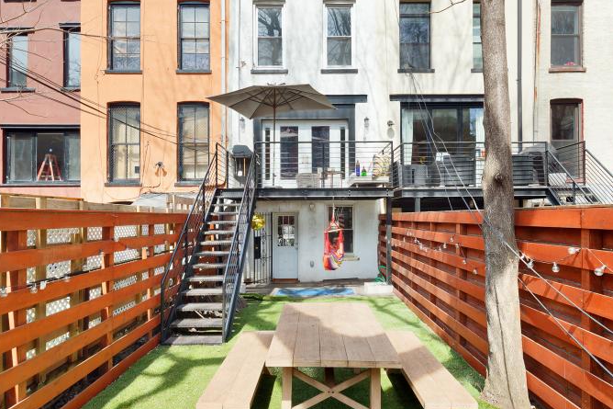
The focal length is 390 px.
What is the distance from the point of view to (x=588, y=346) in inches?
99.3

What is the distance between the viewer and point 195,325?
5739 mm

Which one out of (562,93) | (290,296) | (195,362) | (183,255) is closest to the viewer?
(195,362)

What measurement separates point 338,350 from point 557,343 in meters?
1.78

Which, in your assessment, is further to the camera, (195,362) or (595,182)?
(595,182)

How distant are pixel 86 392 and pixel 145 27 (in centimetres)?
1082

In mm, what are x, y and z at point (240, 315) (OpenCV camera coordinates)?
(-1230, 2113, 7238)

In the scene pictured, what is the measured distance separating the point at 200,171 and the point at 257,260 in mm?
3151

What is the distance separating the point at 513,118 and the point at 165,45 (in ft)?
33.8

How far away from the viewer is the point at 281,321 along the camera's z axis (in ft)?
12.9

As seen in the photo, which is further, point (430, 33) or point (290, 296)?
point (430, 33)

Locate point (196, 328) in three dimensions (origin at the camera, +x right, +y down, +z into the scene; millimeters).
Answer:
(-1718, 1963, 6038)

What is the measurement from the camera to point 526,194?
9100 millimetres

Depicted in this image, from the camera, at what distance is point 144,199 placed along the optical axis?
9.92 metres

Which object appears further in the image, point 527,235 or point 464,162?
point 464,162

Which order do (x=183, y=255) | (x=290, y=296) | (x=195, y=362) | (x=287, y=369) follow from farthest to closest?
(x=290, y=296), (x=183, y=255), (x=195, y=362), (x=287, y=369)

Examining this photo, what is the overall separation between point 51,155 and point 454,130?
39.6ft

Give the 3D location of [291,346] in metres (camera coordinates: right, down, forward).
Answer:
(-0.12, 1.19, 3.19)

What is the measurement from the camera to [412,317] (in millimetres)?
6846

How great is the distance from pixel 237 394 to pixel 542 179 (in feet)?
29.6

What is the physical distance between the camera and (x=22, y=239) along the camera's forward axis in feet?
10.4

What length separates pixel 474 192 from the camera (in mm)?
9267

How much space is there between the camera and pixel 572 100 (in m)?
11.2
